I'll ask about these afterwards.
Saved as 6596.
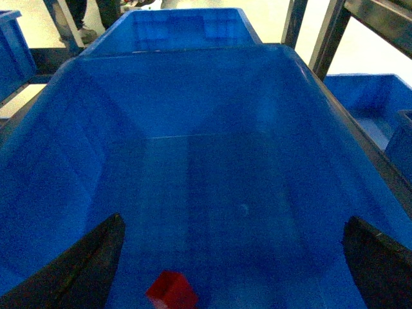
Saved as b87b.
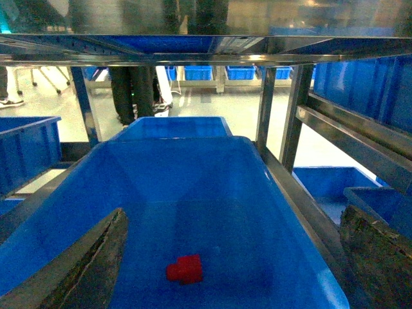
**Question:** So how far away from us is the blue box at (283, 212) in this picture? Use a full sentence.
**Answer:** The camera's distance to the blue box at (283, 212) comes out to 32.3 cm.

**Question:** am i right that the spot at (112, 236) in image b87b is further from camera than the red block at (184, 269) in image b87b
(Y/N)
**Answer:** N

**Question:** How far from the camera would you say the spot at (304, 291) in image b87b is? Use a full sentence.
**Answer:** The distance from the camera to the spot at (304, 291) in image b87b is 26.2 cm.

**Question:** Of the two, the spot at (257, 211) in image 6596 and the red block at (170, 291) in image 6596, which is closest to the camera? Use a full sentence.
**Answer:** Checking the spot at (257, 211) in image 6596 against the red block at (170, 291) in image 6596, the one with less depth is the red block at (170, 291) in image 6596.

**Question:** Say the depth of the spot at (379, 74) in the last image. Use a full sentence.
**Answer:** From where the picture was taken, the spot at (379, 74) in the last image is about 61.4 cm away.

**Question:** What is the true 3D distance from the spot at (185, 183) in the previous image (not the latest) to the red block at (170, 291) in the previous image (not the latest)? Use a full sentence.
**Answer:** Measured point to point, the spot at (185, 183) in the previous image (not the latest) and the red block at (170, 291) in the previous image (not the latest) are 19.6 cm apart.

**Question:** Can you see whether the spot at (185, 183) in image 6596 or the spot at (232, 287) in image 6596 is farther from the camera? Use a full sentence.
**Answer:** Seen from the camera, of the spot at (185, 183) in image 6596 and the spot at (232, 287) in image 6596 the further one is the spot at (185, 183) in image 6596.

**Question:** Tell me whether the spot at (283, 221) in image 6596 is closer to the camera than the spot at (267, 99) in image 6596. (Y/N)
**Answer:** Y

